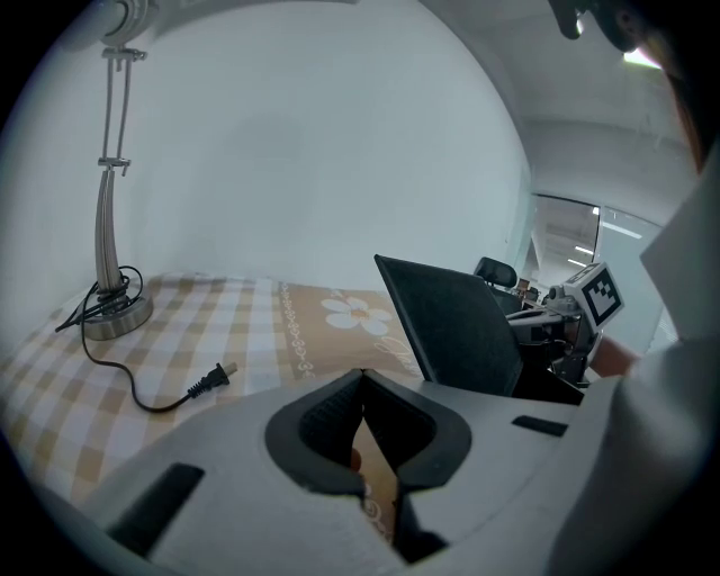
Query: Distance of the spot at <360, 135> from the lens?
Options: 25.2 cm | 40.1 cm
Result: 40.1 cm
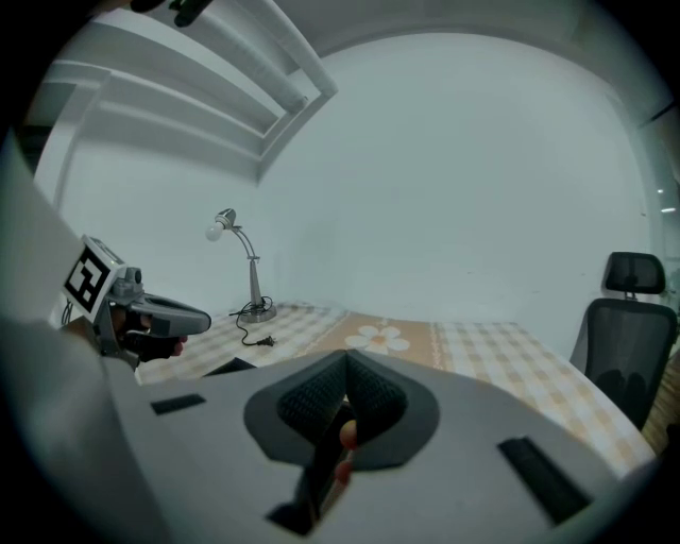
Query: Distance of the spot at <328, 142> from the lens?
Options: 114.0 cm | 62.2 cm | 209.1 cm
Result: 62.2 cm
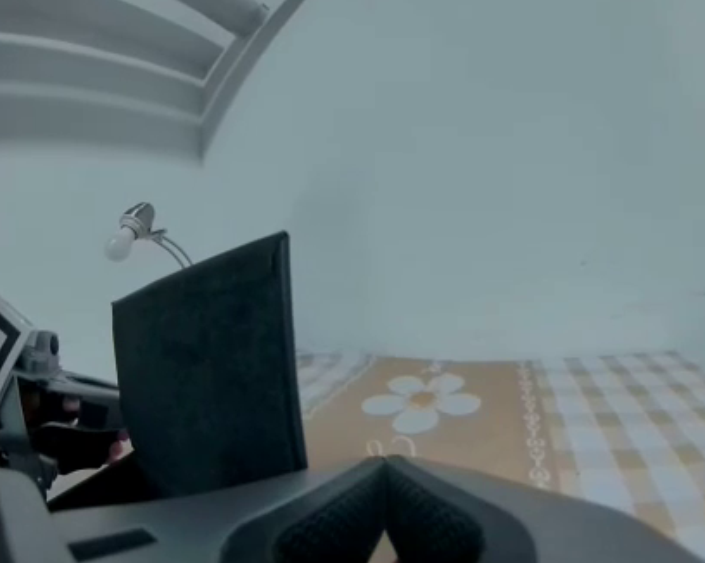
Query: Distance of the spot at <417, 277> from the lens?
Options: 52.4 cm | 8.8 cm | 15.9 cm | 28.9 cm
Result: 52.4 cm
